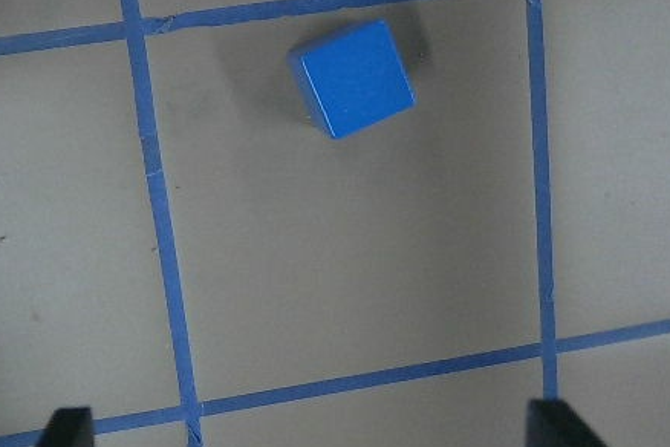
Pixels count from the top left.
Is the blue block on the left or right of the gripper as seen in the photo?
right
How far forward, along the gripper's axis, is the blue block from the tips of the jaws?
8.7in
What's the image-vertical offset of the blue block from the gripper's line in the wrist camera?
3.2in up
